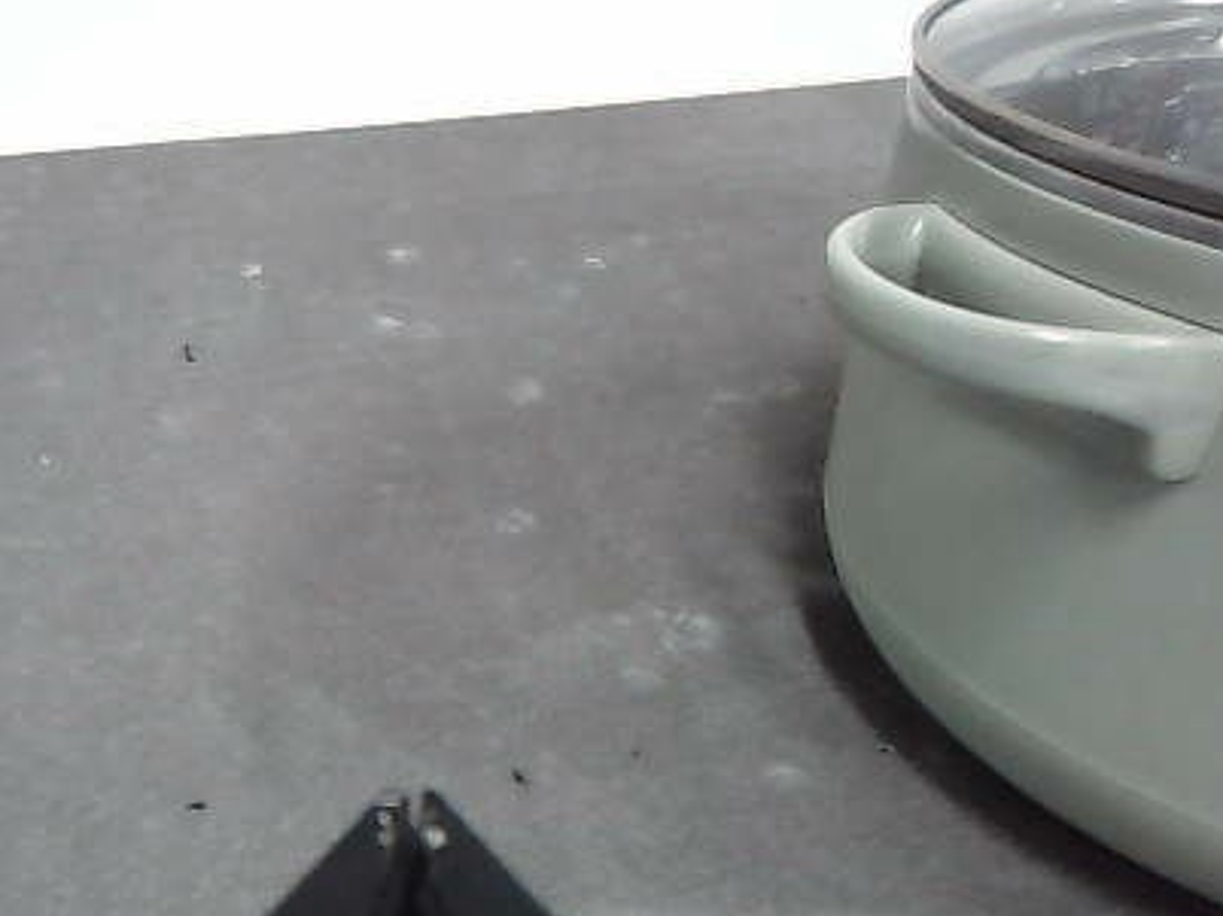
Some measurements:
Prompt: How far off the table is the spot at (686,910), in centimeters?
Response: 0.0

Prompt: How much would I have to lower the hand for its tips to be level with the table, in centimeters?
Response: 11.7

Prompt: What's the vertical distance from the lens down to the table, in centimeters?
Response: 21.2

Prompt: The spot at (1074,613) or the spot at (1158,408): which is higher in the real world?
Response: spot at (1158,408)

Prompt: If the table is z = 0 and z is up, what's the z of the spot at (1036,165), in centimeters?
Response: 13.4

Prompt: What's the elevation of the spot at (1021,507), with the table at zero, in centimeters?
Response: 7.9

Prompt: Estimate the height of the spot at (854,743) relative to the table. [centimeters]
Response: 0.0

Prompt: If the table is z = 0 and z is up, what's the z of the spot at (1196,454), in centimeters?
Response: 10.2

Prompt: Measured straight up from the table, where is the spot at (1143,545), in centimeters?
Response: 8.3

